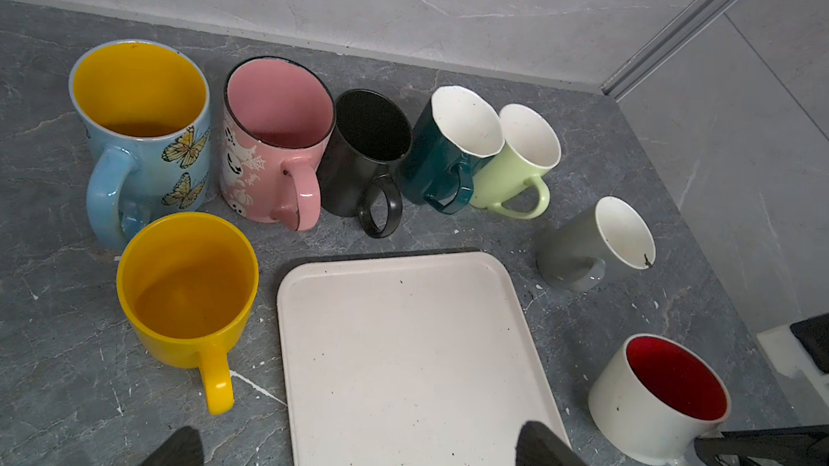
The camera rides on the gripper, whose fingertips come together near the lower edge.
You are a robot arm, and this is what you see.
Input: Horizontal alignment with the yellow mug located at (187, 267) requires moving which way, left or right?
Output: left
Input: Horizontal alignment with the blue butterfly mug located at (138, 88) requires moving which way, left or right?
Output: left
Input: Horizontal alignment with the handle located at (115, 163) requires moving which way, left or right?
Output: left
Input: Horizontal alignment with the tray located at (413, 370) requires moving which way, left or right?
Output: right
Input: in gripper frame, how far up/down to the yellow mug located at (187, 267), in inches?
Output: 2.7 down
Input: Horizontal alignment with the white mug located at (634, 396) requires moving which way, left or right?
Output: right
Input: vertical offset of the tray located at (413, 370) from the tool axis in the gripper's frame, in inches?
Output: 7.2 down
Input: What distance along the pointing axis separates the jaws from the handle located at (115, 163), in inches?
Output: 6.9
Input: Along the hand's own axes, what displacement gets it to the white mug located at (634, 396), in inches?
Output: 9.5 right, 7.1 down, 6.8 forward
